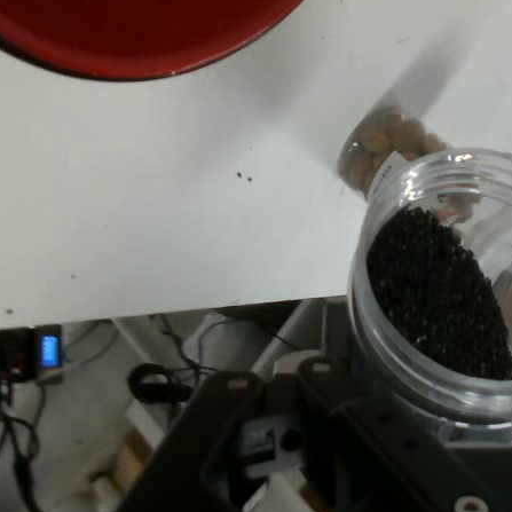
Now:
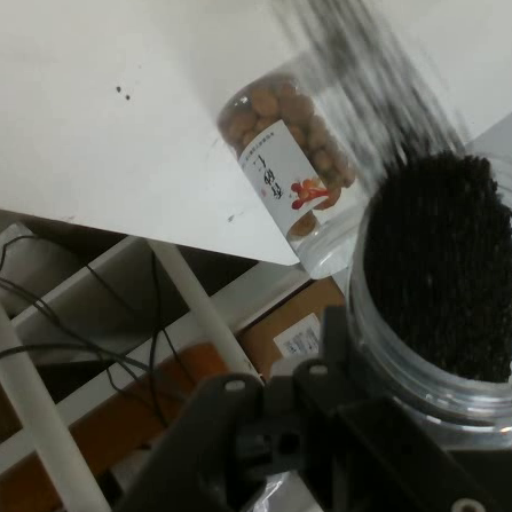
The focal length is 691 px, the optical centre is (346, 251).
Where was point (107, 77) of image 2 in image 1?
[226, 168]
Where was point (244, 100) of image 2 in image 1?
[356, 144]
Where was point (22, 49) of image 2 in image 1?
[148, 169]
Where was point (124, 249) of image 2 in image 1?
[303, 312]
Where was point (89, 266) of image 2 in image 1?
[278, 335]
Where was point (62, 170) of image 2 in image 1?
[216, 261]
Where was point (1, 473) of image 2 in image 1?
out of view
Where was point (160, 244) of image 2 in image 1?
[334, 297]
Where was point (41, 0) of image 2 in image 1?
[149, 122]
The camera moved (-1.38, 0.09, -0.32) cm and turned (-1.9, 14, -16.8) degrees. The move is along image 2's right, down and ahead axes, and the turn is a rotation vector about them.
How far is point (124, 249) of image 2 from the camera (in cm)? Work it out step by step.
Match in image 1: (303, 312)
Lens distortion: small
With the camera's turn undone = (303, 312) rotated by (1.9, -14, 16.8) degrees = (117, 250)
Shift in x = 117 - 124 = -7 px, too small to triangulate
Depth ≈ 128.7 cm
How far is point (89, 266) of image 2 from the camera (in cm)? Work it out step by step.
Match in image 1: (278, 335)
Lens distortion: small
With the camera's turn undone = (278, 335) rotated by (1.9, -14, 16.8) degrees = (83, 266)
Shift in x = 83 - 89 = -6 px, too small to triangulate
Depth ≈ 128.3 cm
